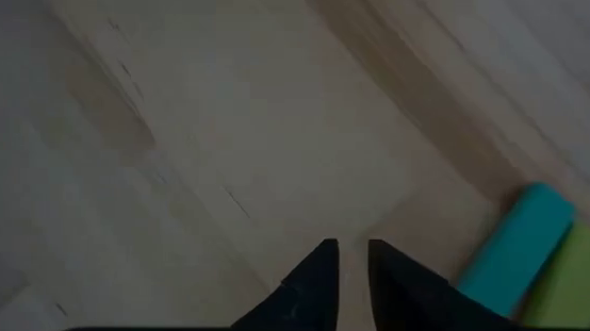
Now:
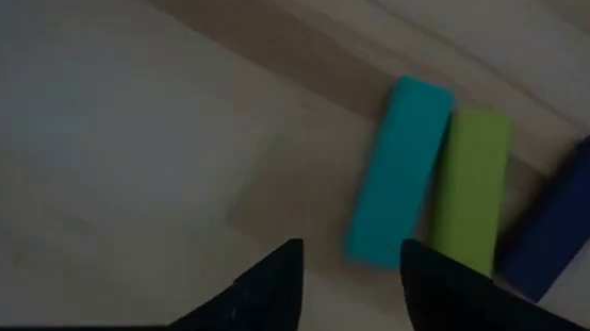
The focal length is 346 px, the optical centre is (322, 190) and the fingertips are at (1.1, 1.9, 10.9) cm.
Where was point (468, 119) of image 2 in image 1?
[585, 235]
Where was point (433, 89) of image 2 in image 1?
[562, 201]
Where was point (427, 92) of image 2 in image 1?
[556, 200]
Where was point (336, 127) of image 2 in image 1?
[464, 200]
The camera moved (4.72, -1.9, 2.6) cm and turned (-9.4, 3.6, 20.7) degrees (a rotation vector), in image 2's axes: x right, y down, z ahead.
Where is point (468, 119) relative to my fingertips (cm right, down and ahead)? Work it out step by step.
Match in image 1: (585, 235)
Lens distortion: small
Corrected for the turn = (585, 235) rotated by (9.4, -3.6, -20.7) degrees = (545, 89)
Parallax in x = 545 - 468 = 77 px
Pixels from centre = 545 - 322 = 223 px
Depth = (focal length × move right - pixels from centre × move ahead) / parallax = (346 × 4.72 - 223 × 2.6) / 77 = (1633.12 - 579.8) / 77 = 1053.32 / 77 = 13.7 cm
Right of the camera = (x - centre x) × depth / focal length = (468 - 322) × 13.7 / 346 = 5.8 cm
Down from the camera = (y - centre y) × depth / focal length = (119 - 190) × 13.7 / 346 = -2.8 cm
Offset = (right, down, depth) - fingertips = (5.8, -2.8, 13.7) - (1.1, 1.9, 10.9) = (4.7, -4.7, 2.8) cm
Would closing now pinch that exact spot? no
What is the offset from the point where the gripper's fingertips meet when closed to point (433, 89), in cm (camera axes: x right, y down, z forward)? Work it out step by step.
Match in image 1: (562, 201)
Lens distortion: small
Corrected for the turn = (562, 201) rotated by (9.4, -3.6, -20.7) degrees = (516, 65)
Parallax in x = 516 - 433 = 83 px
Pixels from centre = 516 - 322 = 194 px
Depth = (focal length × move right - pixels from centre × move ahead) / parallax = (346 × 4.72 - 194 × 2.6) / 83 = (1633.12 - 504.4) / 83 = 1128.72 / 83 = 13.6 cm
Right of the camera = (x - centre x) × depth / focal length = (433 - 322) × 13.6 / 346 = 4.4 cm
Down from the camera = (y - centre y) × depth / focal length = (89 - 190) × 13.6 / 346 = -4.0 cm
Offset = (right, down, depth) - fingertips = (4.4, -4.0, 13.6) - (1.1, 1.9, 10.9) = (3.3, -5.9, 2.7) cm
Would closing now pinch that exact spot? no
